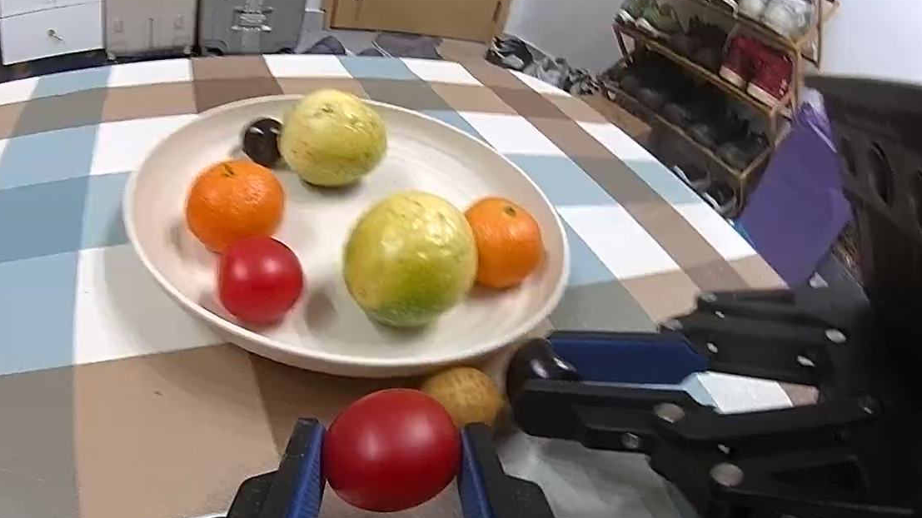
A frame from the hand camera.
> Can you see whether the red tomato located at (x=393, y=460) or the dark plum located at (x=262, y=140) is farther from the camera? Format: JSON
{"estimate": "dark plum"}
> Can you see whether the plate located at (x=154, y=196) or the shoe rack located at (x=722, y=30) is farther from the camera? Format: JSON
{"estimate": "shoe rack"}
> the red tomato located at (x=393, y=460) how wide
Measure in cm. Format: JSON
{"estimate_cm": 3.1}
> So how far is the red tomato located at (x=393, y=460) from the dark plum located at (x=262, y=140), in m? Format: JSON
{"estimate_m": 0.201}
